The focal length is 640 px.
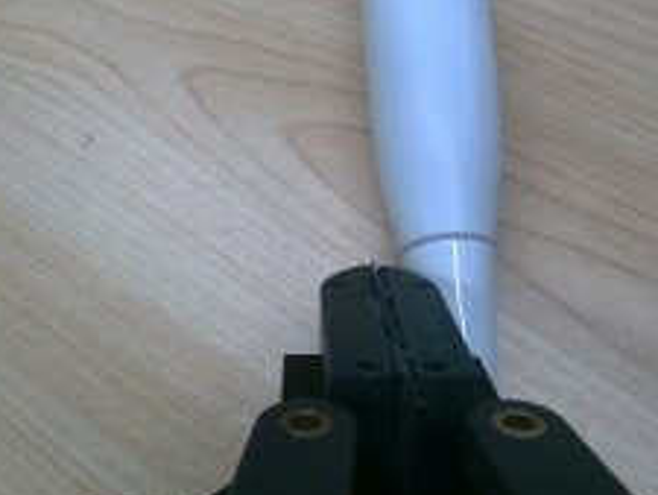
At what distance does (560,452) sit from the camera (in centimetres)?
6.5

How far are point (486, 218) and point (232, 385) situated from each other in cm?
5.7

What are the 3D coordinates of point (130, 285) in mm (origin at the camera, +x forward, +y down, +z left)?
(128, 8, 40)

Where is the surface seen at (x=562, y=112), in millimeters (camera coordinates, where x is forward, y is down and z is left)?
(132, -27, -48)

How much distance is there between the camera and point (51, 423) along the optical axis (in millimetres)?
120

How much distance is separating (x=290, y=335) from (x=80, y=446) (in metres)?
0.045

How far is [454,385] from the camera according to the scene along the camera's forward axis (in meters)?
0.076

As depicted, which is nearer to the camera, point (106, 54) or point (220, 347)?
point (220, 347)

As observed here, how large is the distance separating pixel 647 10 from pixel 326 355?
11.0 centimetres

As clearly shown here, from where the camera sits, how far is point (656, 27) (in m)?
0.137

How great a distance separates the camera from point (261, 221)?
0.130 metres

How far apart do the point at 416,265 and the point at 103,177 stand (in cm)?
7.2

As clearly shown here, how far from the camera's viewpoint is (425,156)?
119 mm

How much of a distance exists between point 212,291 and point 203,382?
18 millimetres

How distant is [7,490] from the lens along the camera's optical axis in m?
0.116

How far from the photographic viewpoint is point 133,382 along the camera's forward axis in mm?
121

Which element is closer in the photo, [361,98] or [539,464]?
[539,464]

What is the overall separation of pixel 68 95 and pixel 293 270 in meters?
0.069

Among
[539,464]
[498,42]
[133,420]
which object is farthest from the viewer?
[498,42]

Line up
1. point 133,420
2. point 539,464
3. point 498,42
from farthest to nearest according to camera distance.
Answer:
point 498,42 > point 133,420 > point 539,464

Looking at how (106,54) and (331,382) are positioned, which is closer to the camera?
(331,382)

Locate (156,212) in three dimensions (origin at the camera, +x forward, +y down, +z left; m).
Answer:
(0.134, -0.007, 0.036)

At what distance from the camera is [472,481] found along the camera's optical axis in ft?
0.219
